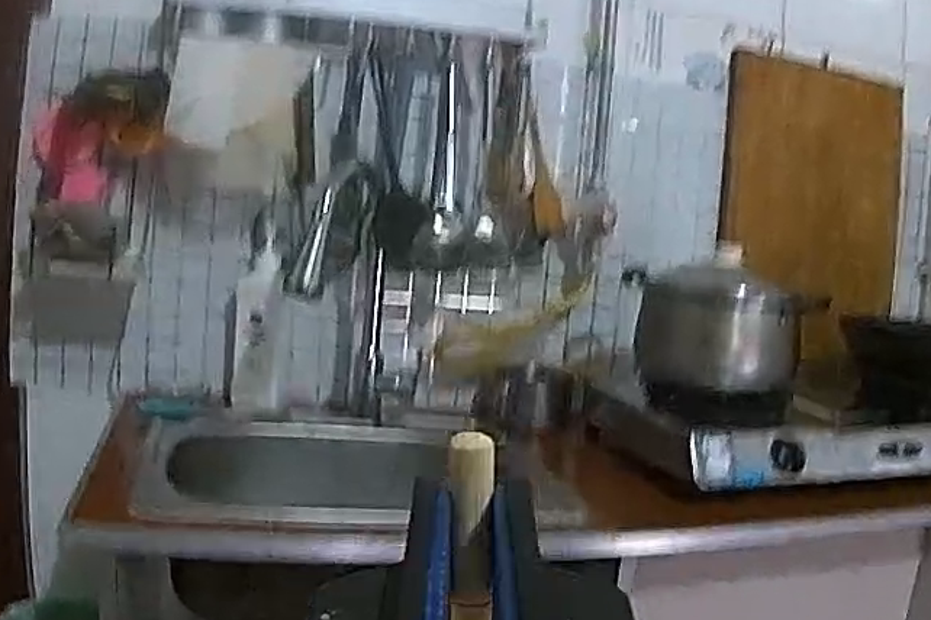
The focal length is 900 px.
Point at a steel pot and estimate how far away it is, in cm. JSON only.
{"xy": [714, 328], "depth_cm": 118.5}
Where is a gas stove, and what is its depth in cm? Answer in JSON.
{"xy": [818, 439], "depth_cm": 112.3}
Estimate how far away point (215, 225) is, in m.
1.37
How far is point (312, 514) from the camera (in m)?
0.94
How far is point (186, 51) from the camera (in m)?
1.19
